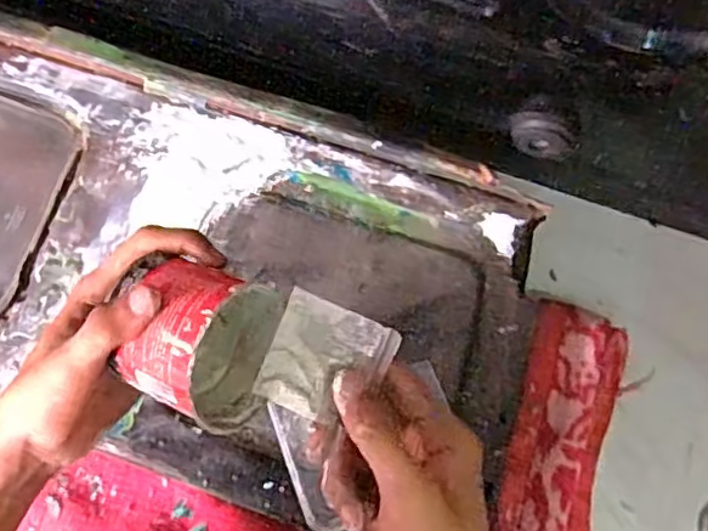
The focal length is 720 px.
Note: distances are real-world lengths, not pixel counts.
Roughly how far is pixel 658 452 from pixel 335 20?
1.755ft

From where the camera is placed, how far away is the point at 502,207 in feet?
2.423

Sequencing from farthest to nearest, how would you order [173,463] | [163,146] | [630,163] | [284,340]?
[630,163] > [163,146] > [173,463] > [284,340]

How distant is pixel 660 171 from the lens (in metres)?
0.833

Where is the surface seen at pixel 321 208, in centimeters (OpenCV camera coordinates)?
(-3.6, -5.9, 72.6)

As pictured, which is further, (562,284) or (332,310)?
(562,284)

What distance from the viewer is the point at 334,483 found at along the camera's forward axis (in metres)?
0.350

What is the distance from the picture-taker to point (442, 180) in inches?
29.03

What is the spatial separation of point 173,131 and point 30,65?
0.175m

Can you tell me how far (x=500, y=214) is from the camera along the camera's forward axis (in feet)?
2.423

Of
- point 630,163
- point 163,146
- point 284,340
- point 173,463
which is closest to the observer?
point 284,340

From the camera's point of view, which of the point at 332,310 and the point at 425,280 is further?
the point at 425,280

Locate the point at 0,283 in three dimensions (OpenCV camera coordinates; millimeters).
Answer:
(-346, 19, 659)

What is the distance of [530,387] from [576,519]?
0.125 metres

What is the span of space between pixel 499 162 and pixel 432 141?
0.072 m

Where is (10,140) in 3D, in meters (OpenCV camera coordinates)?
(-0.359, -0.130, 0.696)

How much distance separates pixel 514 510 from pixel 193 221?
0.404 metres

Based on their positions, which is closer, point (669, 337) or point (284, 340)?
point (284, 340)

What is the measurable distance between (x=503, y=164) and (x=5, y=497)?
1.851ft

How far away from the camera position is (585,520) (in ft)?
2.424

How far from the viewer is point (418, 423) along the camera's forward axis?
0.348m

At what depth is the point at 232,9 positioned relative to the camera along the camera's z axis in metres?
0.714

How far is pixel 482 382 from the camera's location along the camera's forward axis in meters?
0.701
